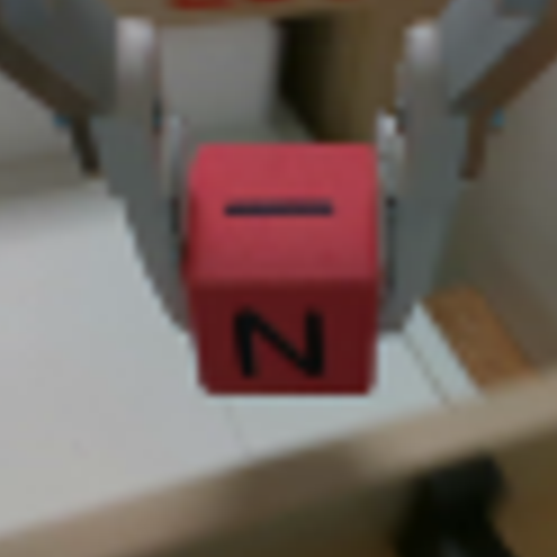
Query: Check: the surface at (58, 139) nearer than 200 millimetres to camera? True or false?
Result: false
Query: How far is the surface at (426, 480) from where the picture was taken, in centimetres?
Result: 23.2 centimetres
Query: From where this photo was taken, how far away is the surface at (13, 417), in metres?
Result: 0.312 metres
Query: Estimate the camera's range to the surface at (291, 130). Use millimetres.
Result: 438 millimetres
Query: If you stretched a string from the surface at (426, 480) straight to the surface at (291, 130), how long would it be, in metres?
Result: 0.240 metres
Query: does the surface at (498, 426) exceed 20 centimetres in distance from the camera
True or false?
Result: true
